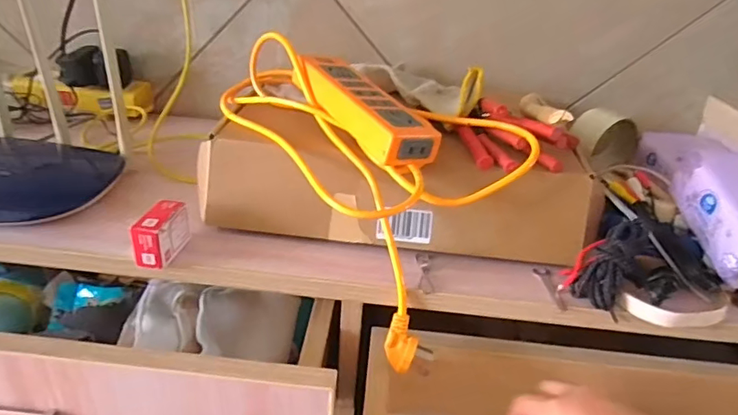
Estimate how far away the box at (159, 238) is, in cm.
43.3
